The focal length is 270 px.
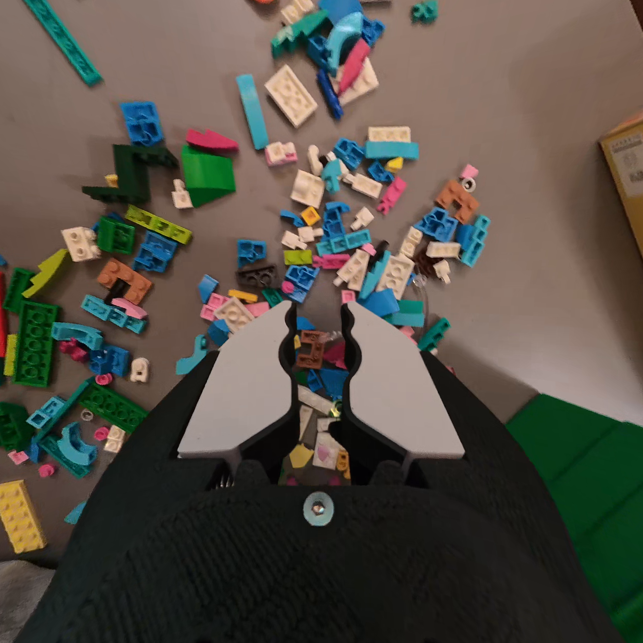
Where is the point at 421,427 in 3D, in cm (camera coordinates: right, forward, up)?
(2.5, 6.9, -2.7)

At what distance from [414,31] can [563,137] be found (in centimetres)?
11.2

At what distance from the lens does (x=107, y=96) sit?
139 mm

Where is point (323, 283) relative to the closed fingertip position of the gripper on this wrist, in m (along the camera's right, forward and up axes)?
(0.002, 0.024, 0.016)

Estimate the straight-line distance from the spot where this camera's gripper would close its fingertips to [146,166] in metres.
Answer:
0.120

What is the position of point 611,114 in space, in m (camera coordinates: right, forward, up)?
(0.184, 0.171, 0.131)

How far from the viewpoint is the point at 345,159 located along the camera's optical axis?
154mm

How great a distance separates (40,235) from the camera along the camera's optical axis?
0.478 ft

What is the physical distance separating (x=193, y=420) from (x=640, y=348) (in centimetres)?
30.8

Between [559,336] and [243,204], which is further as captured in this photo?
[559,336]

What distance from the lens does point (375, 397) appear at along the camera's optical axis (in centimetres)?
7.7

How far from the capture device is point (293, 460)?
184 mm

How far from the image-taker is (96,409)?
6.37 inches

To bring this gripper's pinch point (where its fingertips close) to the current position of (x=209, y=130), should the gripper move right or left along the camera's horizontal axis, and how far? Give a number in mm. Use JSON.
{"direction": "left", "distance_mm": 58}

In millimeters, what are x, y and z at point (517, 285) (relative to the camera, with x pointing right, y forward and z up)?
(135, 185, 25)

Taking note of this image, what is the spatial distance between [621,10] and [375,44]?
0.153 meters

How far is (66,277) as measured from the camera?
0.151m

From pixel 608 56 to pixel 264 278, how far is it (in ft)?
0.820

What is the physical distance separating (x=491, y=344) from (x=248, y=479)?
7.52 inches

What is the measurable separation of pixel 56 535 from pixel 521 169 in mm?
380

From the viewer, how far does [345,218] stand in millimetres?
163

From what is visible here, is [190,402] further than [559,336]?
No

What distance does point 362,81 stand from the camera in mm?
148

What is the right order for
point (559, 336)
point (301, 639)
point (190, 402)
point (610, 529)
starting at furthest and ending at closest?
point (559, 336) → point (610, 529) → point (190, 402) → point (301, 639)

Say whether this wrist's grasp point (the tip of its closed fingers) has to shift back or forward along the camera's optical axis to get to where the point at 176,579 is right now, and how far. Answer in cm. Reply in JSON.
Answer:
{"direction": "back", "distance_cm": 10.3}

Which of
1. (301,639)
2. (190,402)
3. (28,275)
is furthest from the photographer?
(28,275)

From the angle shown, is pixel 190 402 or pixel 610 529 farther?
pixel 610 529
